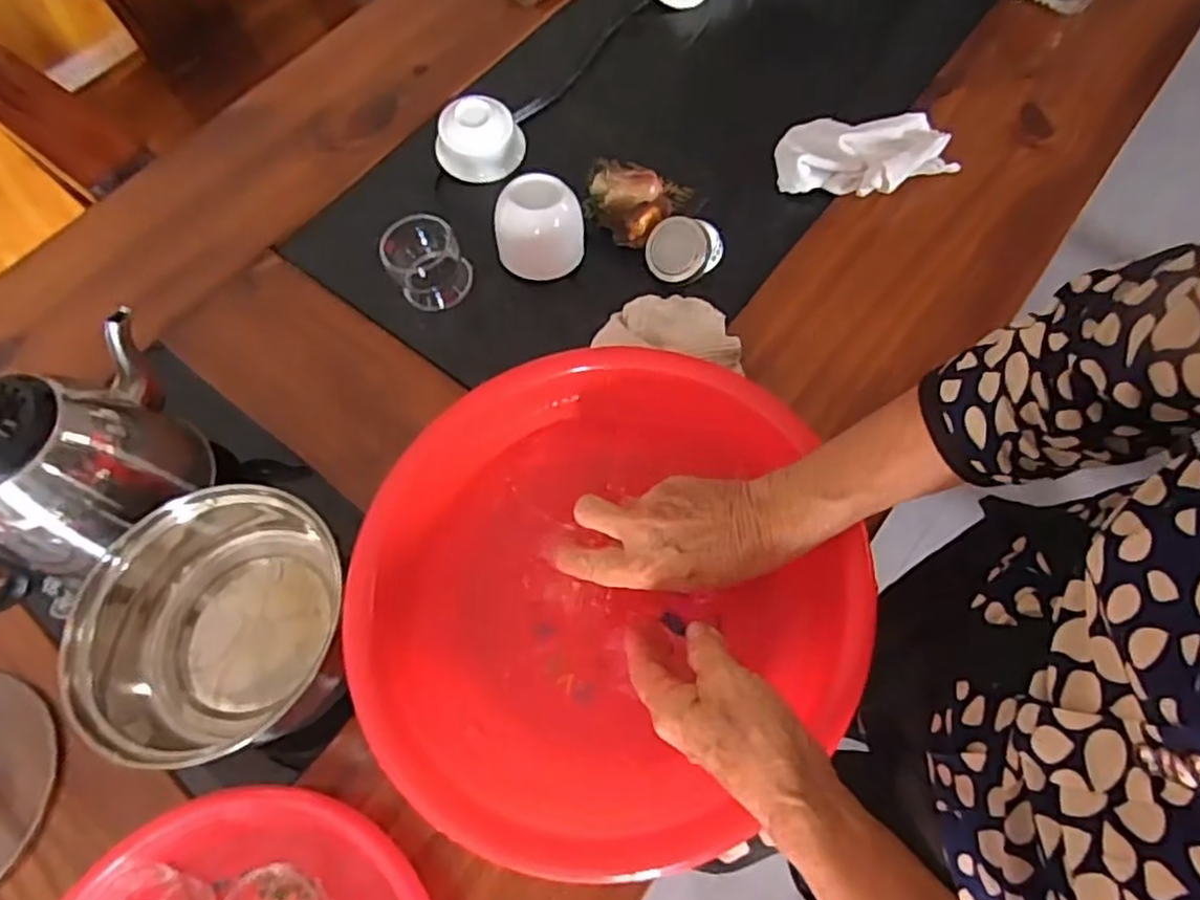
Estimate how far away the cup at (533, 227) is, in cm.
63.7
